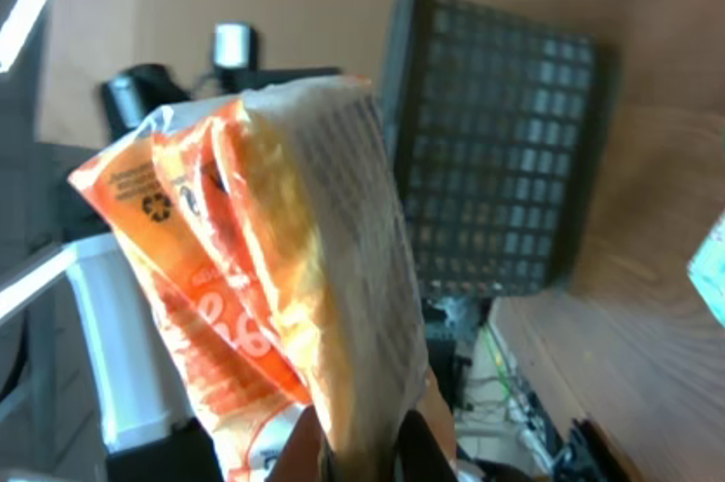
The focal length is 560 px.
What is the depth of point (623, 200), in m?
0.634
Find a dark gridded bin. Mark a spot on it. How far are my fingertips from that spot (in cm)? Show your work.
Where the fingertips would meet: at (378, 438), depth ≈ 9.5 cm
Dark gridded bin: at (486, 78), depth ≈ 66.7 cm
Ahead = object depth − fingertip depth = 66.7 − 9.5 = 57.2 cm
Right of the fingertips ≈ 12.6 cm
Down from the fingertips ≈ -21.7 cm
Straight-line distance = √(ahead² + right² + down²) = √(57.2² + 12.6² + (-21.7)²) = 62.5 cm
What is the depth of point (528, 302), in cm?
86.6
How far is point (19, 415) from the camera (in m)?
3.650
